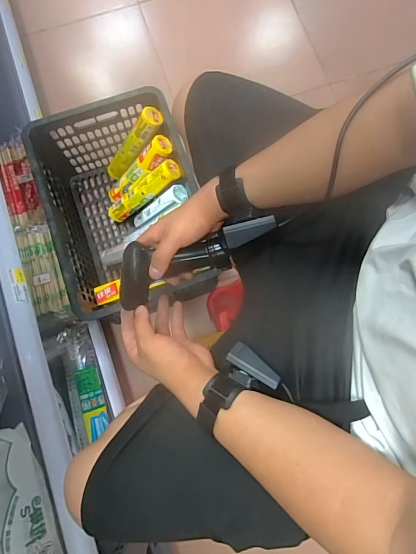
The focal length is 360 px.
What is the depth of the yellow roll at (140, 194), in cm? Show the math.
Opposite edges: (109, 216), (179, 166)
Physical size ≈ 22.9 cm
Size in the image = √((179 - 109)² + (216 - 166)²) = 86 px
Depth = focal length × physical size / size in the image = 360 × 22.9 / 86 = 95.9 cm
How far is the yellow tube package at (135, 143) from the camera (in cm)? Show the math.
Opposite edges: (156, 108), (113, 180)
Physical size ≈ 22.2 cm
Size in the image = √((156 - 113)² + (180 - 108)²) = 84 px
Depth = focal length × physical size / size in the image = 360 × 22.2 / 84 = 95.1 cm
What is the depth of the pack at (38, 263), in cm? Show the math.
Opposite edges: (29, 225), (54, 313)
Physical size ≈ 20.5 cm
Size in the image = √((54 - 29)² + (313 - 225)²) = 91 px
Depth = focal length × physical size / size in the image = 360 × 20.5 / 91 = 81.1 cm
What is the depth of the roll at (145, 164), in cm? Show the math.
Opposite edges: (169, 139), (110, 199)
Physical size ≈ 22.2 cm
Size in the image = √((169 - 110)² + (199 - 139)²) = 84 px
Depth = focal length × physical size / size in the image = 360 × 22.2 / 84 = 95.1 cm
